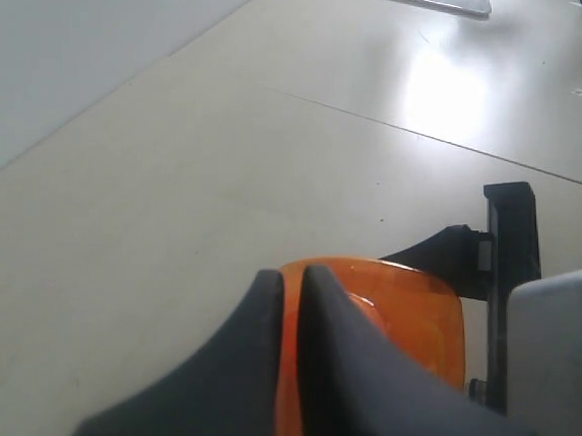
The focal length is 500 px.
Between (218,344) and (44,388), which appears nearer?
(218,344)

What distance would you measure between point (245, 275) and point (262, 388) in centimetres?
39.6

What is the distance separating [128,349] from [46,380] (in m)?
0.058

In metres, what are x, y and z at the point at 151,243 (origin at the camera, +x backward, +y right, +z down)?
(-0.476, -0.131, 0.024)

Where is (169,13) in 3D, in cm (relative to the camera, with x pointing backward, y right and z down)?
(-71.4, -17.6, -29.5)

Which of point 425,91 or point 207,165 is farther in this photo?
point 425,91

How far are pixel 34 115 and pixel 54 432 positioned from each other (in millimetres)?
338

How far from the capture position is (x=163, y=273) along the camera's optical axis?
1.487 feet

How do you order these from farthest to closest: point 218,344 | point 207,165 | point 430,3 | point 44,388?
point 430,3, point 207,165, point 44,388, point 218,344

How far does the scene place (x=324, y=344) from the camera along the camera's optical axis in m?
0.087

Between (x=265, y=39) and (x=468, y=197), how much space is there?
1.459 feet

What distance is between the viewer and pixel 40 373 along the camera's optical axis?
37.6cm

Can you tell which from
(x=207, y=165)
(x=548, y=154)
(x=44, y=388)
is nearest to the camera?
(x=44, y=388)

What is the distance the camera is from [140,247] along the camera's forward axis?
47.2 centimetres

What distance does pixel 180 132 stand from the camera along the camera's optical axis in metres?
0.609

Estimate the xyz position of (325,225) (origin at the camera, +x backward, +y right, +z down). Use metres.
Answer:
(-0.520, 0.036, 0.008)

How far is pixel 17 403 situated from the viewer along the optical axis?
1.177 ft

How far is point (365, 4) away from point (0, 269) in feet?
2.719

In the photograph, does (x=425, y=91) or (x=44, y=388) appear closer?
(x=44, y=388)

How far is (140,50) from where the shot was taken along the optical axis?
680 mm

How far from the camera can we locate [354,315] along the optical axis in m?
0.095

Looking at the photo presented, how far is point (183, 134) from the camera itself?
60.7 cm

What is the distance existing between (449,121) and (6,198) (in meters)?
0.555
